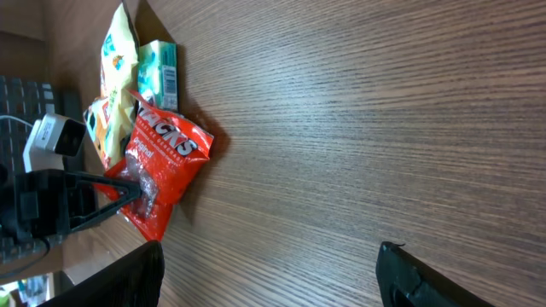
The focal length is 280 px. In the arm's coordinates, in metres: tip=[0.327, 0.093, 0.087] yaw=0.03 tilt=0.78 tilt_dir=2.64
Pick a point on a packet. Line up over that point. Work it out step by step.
Packet: at (158, 85)
Going straight down, the gripper lands at: (375, 201)
Error right in the image ≈ -0.226 m
Error up in the image ≈ 0.093 m
Image right, in the arm's axes = (cos(yaw), sin(yaw)) = (cos(0.03), sin(0.03)) = (1.000, 0.030)
Image up, in the arm's axes = (-sin(yaw), cos(yaw)) = (-0.030, 1.000)
Move = error right × image right + error up × image up = -0.226 × (1.000, 0.030) + 0.093 × (-0.030, 1.000) = (-0.229, 0.086) m
New position = tip + move = (0.327, 0.093) + (-0.229, 0.086) = (0.098, 0.179) m
Distance to move = √((-0.229)² + 0.086²) = 0.245 m
Lined up already (within 0.02 m)? 0.245 ≥ 0.02, so no
